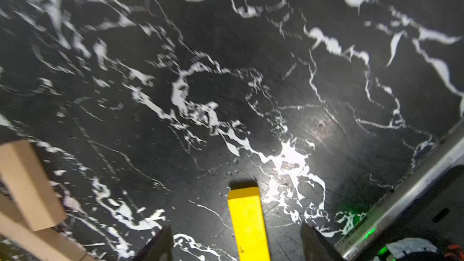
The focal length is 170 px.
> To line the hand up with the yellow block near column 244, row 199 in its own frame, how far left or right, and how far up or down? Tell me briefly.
It's 0.003 meters right and 0.035 meters down.
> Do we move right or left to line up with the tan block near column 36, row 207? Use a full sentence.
The lateral correction needed for the tan block near column 36, row 207 is to the left.
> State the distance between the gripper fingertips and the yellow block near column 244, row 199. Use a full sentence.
The straight-line distance between the gripper tips and the yellow block near column 244, row 199 is 0.064 meters.
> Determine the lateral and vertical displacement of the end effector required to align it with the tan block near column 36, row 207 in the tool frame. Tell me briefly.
Move 0.216 meters left and 0.059 meters down.
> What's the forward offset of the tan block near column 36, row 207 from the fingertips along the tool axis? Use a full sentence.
Along the tool axis, the tan block near column 36, row 207 sits beyond the tool tip by 0.066 meters.
